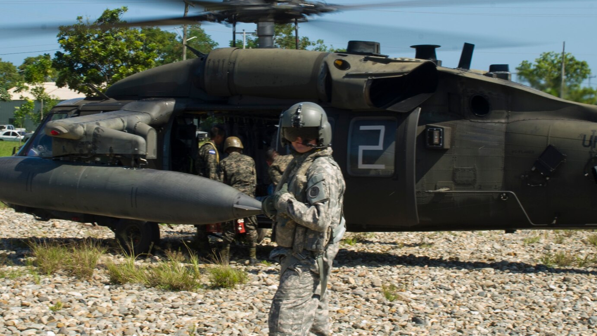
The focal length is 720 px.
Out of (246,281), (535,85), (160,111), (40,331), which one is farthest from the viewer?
(535,85)

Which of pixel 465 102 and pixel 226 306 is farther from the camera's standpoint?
pixel 465 102

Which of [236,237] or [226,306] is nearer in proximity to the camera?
[226,306]

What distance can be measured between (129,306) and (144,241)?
2.83 m

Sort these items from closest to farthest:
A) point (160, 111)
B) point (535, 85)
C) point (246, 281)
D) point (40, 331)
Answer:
point (40, 331) → point (246, 281) → point (160, 111) → point (535, 85)

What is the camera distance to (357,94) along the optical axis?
871cm

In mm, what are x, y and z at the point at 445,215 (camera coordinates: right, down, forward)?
(1788, 579, 8904)

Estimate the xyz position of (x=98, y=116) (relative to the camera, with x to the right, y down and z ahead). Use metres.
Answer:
(-2.53, -0.65, 9.00)

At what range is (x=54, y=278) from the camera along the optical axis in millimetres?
7705

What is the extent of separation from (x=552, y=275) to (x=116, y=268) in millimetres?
5047

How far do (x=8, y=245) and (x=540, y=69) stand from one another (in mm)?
9239

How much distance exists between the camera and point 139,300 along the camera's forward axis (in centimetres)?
693

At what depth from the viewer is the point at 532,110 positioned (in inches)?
349

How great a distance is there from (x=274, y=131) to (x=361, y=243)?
7.84 ft

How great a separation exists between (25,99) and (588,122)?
136 ft

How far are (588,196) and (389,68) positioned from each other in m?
2.75

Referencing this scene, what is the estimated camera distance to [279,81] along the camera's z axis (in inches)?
355

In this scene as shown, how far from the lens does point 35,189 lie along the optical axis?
28.5 ft

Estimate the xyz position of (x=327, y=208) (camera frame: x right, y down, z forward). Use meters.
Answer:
(0.17, 0.24, 4.24)

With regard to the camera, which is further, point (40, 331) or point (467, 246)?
point (467, 246)

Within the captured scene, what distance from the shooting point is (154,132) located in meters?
9.19

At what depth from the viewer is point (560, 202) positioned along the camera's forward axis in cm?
865

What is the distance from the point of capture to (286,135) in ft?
14.8
